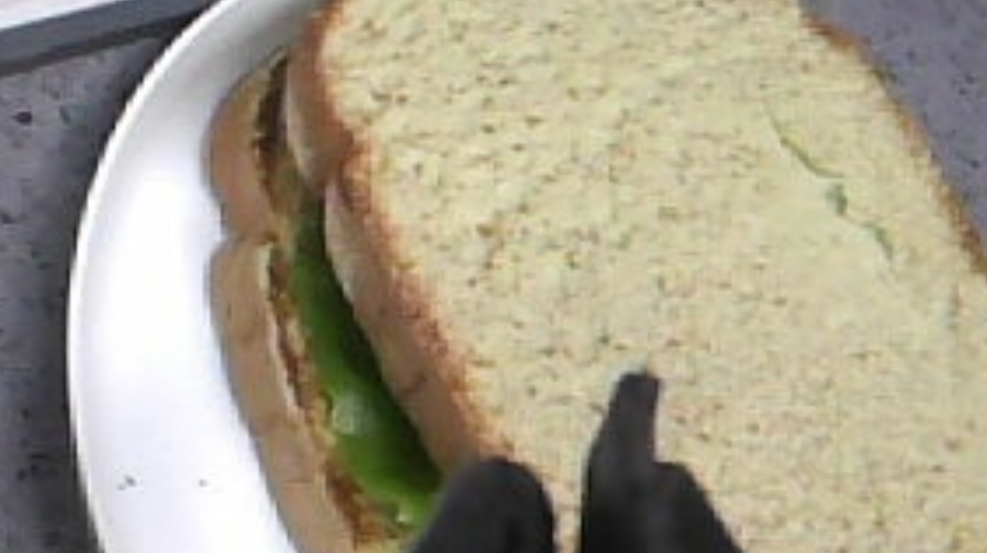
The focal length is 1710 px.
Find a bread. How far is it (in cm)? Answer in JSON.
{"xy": [572, 127], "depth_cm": 28.5}
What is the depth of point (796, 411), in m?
0.28
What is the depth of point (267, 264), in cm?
28.1
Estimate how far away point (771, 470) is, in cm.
26.9
